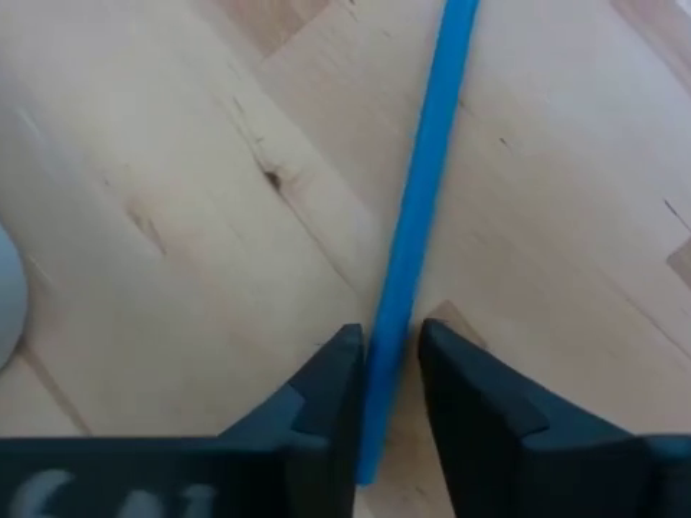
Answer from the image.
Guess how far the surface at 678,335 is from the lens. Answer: 9.6 cm
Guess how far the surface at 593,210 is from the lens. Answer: 9.8 cm
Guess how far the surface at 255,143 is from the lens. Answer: 10.4 cm
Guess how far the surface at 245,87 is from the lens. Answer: 10.4 cm
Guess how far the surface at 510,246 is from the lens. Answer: 9.9 cm
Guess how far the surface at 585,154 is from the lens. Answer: 9.8 cm
